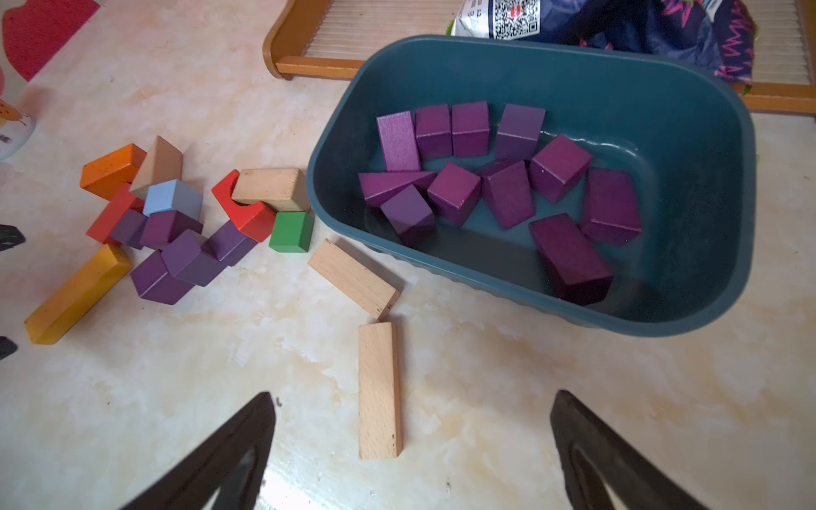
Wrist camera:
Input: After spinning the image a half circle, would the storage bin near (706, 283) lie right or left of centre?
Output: Left
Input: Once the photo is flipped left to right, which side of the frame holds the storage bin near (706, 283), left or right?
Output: Left
